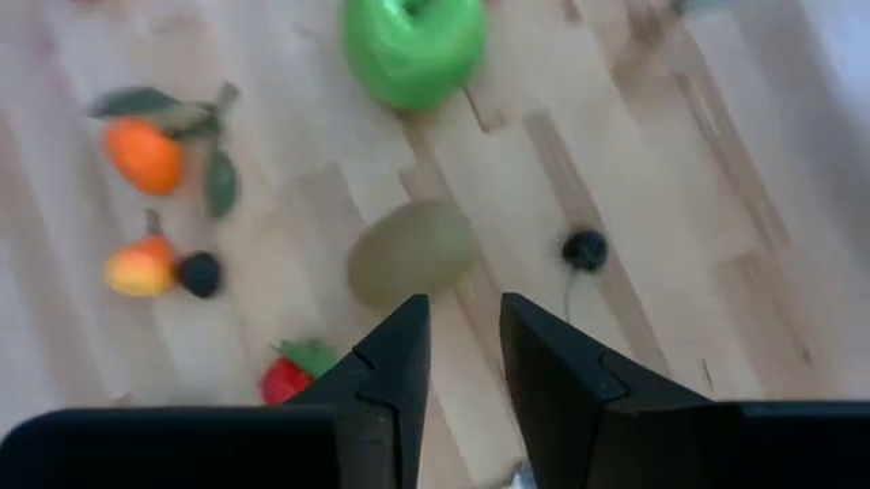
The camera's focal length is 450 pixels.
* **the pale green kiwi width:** 4.8 cm.
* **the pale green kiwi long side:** 6.9 cm.
